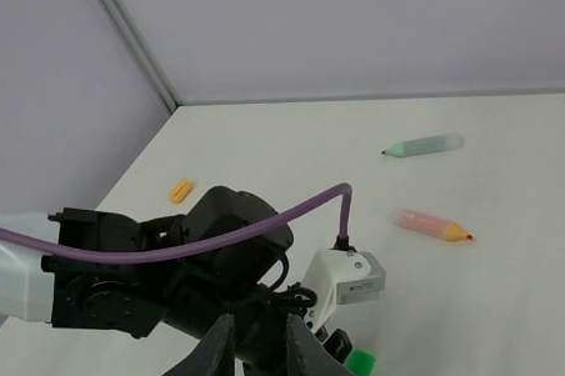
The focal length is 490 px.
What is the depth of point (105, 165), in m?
0.976
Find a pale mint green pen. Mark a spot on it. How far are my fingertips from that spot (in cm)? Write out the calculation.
Where the fingertips would meet: pixel (257, 327), depth: about 14.9 cm
Pale mint green pen: pixel (445, 141), depth: about 65.3 cm
Ahead = object depth - fingertip depth = 65.3 - 14.9 = 50.4 cm
Right of the fingertips: about 24.5 cm
Down from the fingertips: about -17.8 cm
Distance = sqrt(ahead^2 + right^2 + down^2) = sqrt(50.4^2 + 24.5^2 + (-17.8)^2) = 58.8 cm
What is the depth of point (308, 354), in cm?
11.4
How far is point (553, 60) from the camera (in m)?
0.637
